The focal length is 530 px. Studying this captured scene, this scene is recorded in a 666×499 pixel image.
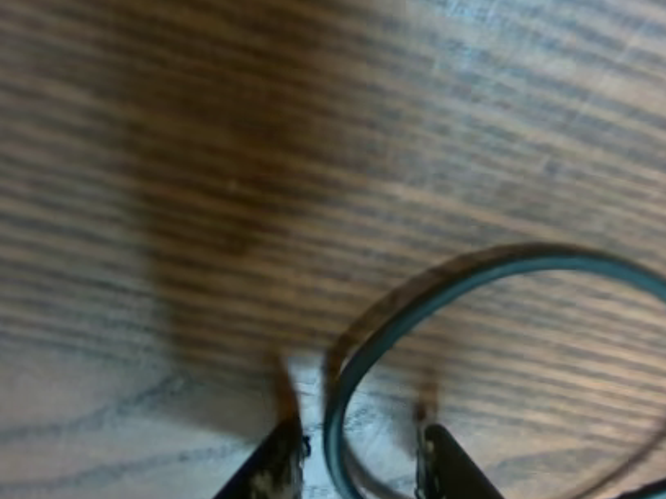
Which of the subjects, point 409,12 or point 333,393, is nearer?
point 409,12

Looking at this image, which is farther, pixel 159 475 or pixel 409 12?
pixel 159 475

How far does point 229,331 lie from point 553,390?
5.8cm

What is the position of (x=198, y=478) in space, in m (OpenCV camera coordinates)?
(-0.025, 0.042, 0.099)

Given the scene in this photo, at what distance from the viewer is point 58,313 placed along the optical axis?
0.276 feet

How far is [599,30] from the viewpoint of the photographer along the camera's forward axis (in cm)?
6.9

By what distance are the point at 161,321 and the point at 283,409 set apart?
0.085 feet

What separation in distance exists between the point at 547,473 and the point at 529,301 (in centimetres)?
4.1

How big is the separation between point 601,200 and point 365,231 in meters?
0.037

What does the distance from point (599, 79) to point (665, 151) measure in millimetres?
16

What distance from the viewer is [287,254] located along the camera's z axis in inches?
3.20

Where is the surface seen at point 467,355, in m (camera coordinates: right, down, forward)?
(0.023, 0.018, 0.090)

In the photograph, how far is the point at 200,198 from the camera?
3.04 inches

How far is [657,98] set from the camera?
0.240ft

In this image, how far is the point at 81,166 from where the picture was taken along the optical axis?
7.5 cm

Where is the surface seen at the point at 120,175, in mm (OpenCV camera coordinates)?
(-29, -10, 76)

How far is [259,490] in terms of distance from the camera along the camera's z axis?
0.067 m

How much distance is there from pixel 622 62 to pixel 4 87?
0.082 metres

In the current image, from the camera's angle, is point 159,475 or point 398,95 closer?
point 398,95

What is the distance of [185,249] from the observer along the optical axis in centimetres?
8.0

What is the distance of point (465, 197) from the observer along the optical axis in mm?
78
